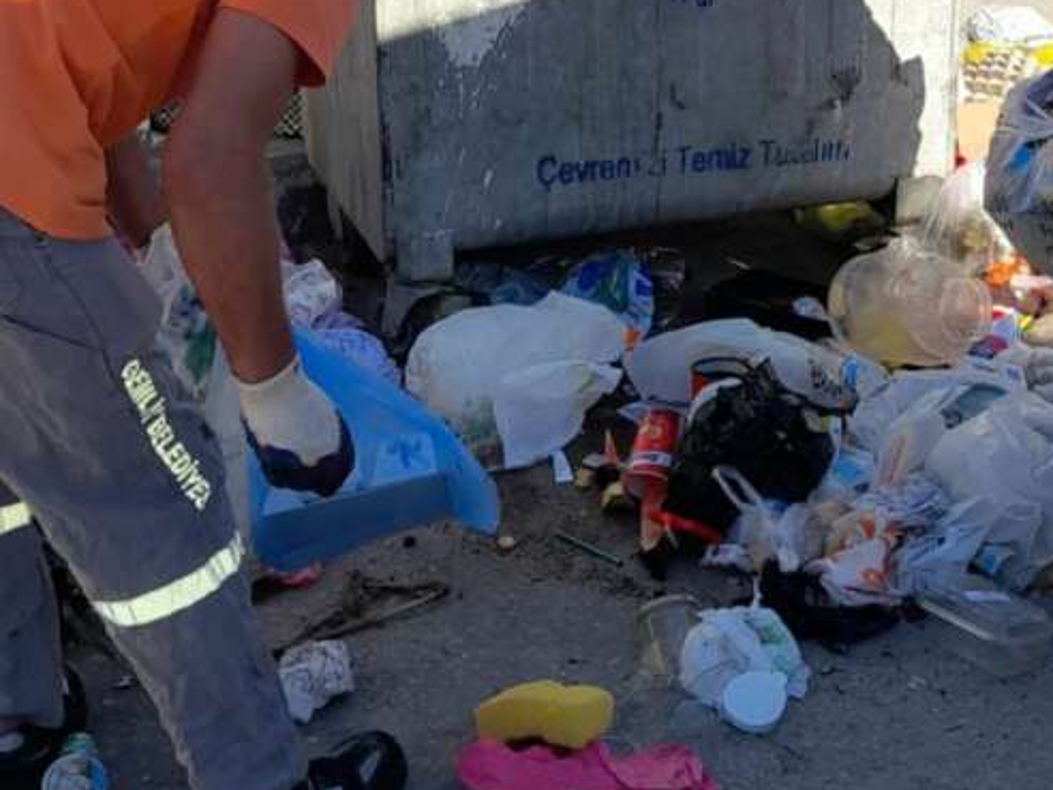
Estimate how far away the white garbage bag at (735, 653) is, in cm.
332.8
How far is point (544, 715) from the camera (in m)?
3.133
